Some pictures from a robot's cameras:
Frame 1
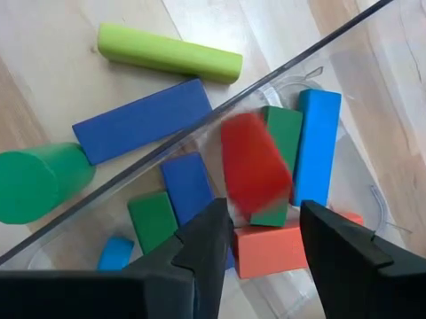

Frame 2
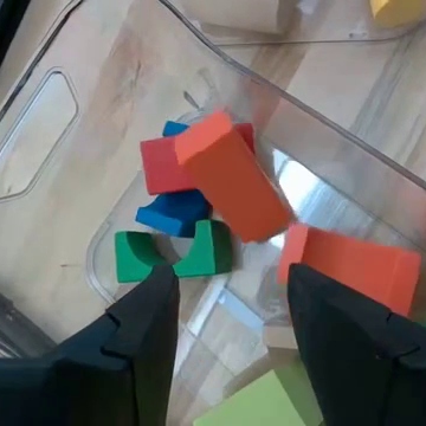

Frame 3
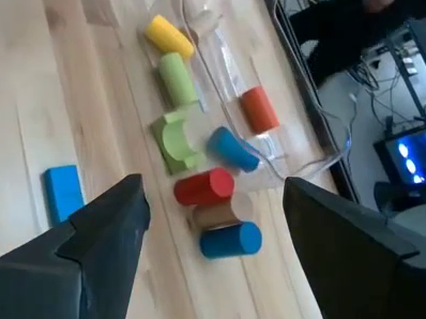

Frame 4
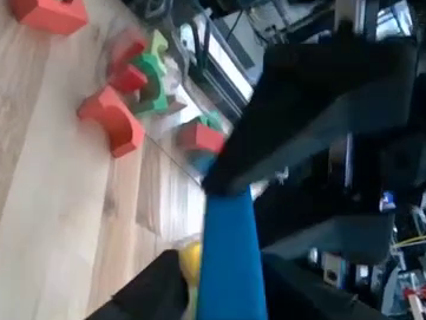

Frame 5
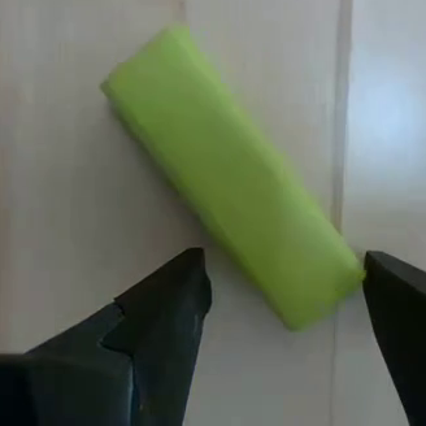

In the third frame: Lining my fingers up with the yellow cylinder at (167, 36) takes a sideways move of 3 cm to the left.
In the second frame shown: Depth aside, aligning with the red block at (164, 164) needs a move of 3 cm to the left and 1 cm up.
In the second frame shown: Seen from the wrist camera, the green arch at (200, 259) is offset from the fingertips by 1 cm to the left.
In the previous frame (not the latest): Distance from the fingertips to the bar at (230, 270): 2 cm.
